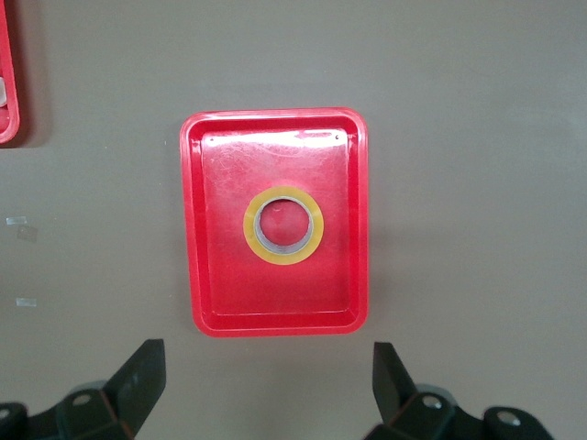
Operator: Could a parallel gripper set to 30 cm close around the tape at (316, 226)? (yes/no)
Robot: Yes.
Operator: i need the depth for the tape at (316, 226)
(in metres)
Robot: 0.497 m.
